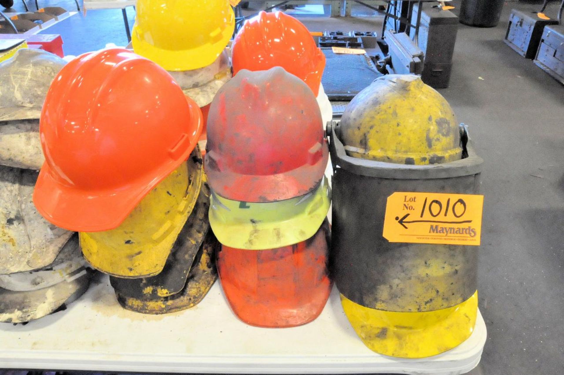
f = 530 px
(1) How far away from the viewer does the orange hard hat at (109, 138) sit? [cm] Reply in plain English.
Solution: Looking through the camera, the orange hard hat at (109, 138) is about 74.9 cm away.
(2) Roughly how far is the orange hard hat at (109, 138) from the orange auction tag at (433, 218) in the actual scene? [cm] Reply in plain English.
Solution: A straight line from the orange hard hat at (109, 138) to the orange auction tag at (433, 218) would be 47.2 cm long.
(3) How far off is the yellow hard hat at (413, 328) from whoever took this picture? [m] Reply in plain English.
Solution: From the lens, the yellow hard hat at (413, 328) is about 0.843 m away.
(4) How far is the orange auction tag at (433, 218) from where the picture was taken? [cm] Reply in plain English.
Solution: In camera coordinates, the orange auction tag at (433, 218) has a depth of 76.5 cm.
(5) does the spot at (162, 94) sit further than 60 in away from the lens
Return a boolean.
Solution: False
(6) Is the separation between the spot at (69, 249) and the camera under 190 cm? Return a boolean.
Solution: True
